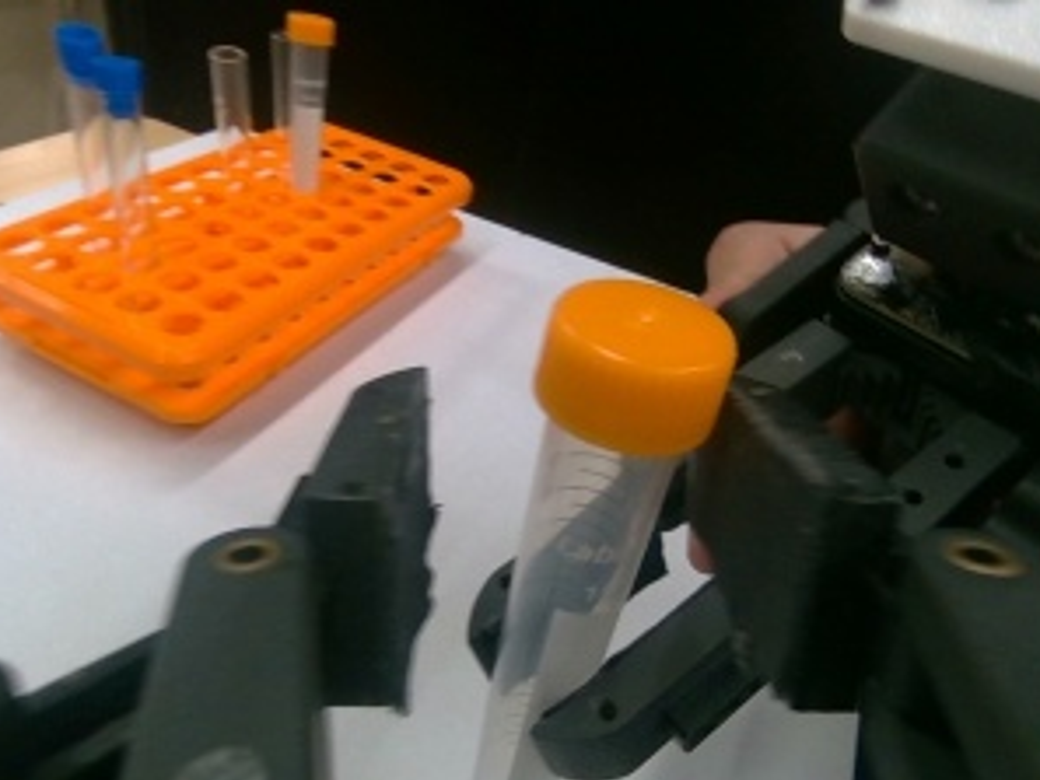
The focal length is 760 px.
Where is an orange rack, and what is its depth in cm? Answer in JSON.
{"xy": [271, 260], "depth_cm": 33.9}
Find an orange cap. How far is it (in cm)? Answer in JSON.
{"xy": [639, 355], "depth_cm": 7.1}
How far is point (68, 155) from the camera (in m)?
0.535
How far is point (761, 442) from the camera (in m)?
0.080
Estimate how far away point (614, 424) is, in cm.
7.3
